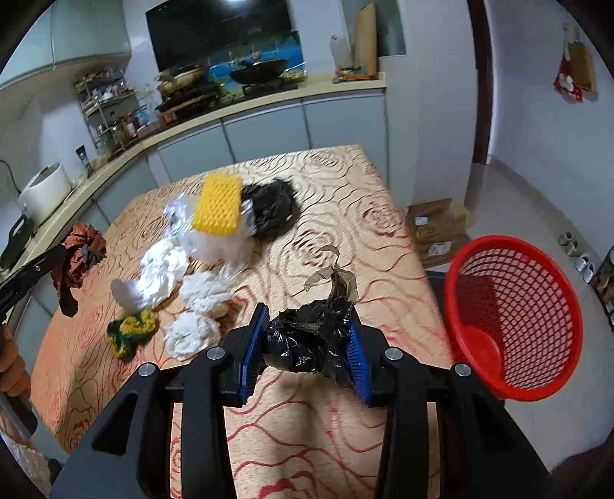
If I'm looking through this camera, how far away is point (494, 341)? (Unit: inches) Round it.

Around 11 inches

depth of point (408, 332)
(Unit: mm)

Around 175 millimetres

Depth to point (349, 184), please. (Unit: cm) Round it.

Around 36 centimetres

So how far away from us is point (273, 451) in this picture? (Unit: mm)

Around 124 millimetres

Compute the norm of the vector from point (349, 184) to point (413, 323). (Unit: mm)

Around 246 millimetres

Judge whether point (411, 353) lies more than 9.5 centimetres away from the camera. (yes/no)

Yes

